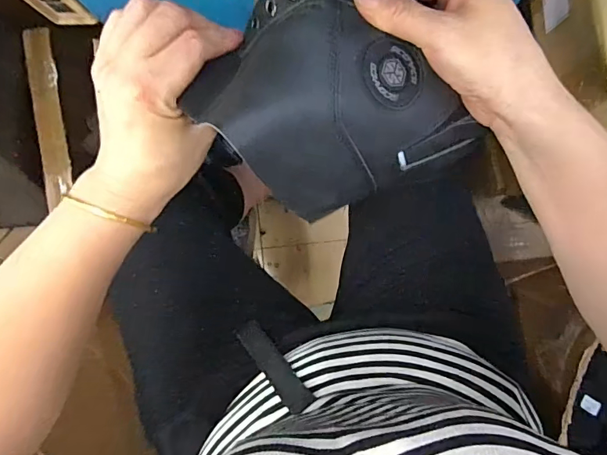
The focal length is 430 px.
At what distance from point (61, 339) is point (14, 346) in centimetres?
2.5

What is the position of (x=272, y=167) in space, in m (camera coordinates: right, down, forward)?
(-0.015, -0.034, 0.251)

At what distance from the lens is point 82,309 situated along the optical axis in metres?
0.304

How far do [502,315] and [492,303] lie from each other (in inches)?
0.69

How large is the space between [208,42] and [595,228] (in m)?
0.257

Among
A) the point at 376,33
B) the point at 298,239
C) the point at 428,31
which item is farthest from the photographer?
the point at 298,239

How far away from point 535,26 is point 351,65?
1.319ft

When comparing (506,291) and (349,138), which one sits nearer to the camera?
(349,138)

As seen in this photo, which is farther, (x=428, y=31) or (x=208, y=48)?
(x=208, y=48)

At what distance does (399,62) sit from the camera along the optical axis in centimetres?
25.2

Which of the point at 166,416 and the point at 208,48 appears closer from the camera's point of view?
the point at 208,48

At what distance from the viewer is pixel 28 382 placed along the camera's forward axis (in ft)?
0.953

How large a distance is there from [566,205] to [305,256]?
827 mm

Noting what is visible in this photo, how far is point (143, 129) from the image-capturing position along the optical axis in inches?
10.46

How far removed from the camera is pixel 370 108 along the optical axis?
0.805ft

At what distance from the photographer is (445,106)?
266mm

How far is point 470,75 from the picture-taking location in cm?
22.3

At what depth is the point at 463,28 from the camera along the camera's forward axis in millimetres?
216

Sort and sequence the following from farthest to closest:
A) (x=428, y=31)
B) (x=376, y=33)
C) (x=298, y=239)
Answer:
1. (x=298, y=239)
2. (x=376, y=33)
3. (x=428, y=31)

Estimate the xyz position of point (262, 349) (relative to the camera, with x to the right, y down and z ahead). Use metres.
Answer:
(-0.038, 0.123, 0.452)

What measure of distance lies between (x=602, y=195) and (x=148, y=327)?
0.460m

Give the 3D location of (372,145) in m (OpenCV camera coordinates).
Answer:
(0.044, -0.050, 0.262)

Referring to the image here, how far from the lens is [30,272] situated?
0.287 meters
